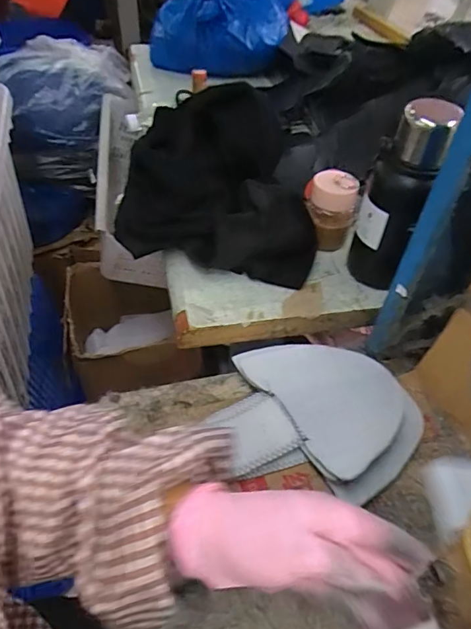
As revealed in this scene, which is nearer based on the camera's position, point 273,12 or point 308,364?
point 308,364

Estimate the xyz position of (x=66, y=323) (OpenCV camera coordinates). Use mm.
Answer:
(-398, 22, 1062)

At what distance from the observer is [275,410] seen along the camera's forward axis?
0.519 m

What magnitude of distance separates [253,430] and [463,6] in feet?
4.150

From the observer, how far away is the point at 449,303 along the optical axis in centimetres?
52.6

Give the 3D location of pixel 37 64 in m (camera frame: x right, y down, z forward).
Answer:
(-0.531, -0.669, 1.220)

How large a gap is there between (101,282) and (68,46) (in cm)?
64.3

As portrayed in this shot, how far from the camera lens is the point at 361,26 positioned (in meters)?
1.384

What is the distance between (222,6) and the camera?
3.415 feet

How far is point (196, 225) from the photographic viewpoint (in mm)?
633

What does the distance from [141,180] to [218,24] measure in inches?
25.05

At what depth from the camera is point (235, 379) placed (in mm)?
594

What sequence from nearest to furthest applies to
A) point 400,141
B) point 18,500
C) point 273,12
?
1. point 18,500
2. point 400,141
3. point 273,12

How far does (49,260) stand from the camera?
121.4 cm

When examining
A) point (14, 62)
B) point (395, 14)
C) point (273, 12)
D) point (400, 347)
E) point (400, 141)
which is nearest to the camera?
point (400, 141)

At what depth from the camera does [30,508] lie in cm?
29.3

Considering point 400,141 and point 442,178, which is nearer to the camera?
point 442,178

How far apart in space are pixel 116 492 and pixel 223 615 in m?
0.194

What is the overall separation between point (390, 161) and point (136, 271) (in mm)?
631

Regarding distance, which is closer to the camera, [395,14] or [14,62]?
[14,62]

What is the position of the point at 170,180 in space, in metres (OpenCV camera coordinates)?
(-0.092, -0.191, 0.645)

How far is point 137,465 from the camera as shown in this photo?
0.295m

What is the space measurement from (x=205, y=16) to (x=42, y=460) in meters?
1.082
